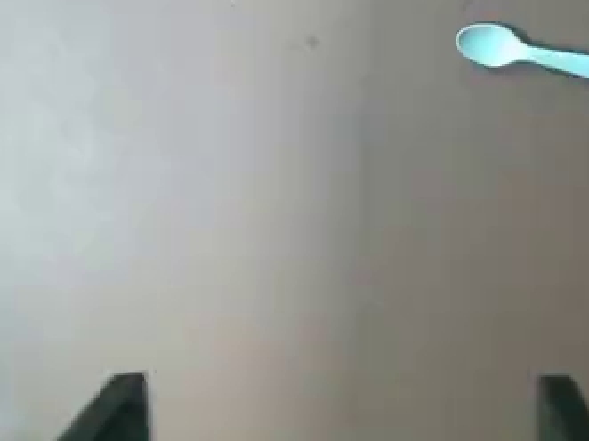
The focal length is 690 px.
For alignment with the spoon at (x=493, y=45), what lateral step should the arm take?
Right: 94 millimetres

How big a vertical shift, in the gripper frame, aims the gripper at the spoon?
Up: 88 millimetres

